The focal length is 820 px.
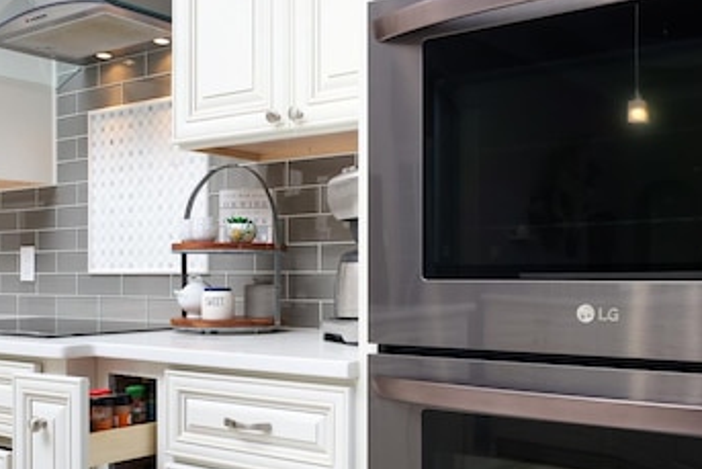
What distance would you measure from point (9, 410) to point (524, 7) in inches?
53.4

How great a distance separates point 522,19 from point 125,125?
1.73 metres

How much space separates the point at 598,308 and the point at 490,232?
0.19 m

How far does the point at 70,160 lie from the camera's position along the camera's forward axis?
2.74m

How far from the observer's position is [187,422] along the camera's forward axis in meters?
1.52

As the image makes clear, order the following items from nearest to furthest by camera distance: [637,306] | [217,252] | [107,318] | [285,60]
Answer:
[637,306]
[285,60]
[217,252]
[107,318]

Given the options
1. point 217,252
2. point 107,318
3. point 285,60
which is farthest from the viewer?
point 107,318

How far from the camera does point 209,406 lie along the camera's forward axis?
1.49 meters

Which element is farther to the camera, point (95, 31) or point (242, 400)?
point (95, 31)

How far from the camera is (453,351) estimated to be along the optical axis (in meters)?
1.17

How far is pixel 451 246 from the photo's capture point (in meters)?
1.18

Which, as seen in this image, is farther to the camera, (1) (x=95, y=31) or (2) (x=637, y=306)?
(1) (x=95, y=31)

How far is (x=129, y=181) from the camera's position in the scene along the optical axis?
8.36 ft

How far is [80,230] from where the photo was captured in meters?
2.69

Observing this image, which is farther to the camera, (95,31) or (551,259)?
(95,31)

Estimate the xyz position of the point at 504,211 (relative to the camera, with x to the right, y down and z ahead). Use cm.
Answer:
(21, -3, 114)

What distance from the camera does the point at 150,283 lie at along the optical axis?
248 centimetres

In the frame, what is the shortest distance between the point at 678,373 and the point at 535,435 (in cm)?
21

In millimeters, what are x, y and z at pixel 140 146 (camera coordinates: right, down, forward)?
(-649, -268, 2532)

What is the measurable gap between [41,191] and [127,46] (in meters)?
0.68

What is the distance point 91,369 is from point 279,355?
1.93 feet

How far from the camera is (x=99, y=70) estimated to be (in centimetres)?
265

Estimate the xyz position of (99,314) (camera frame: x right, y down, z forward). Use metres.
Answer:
(-0.81, 0.26, 2.61)
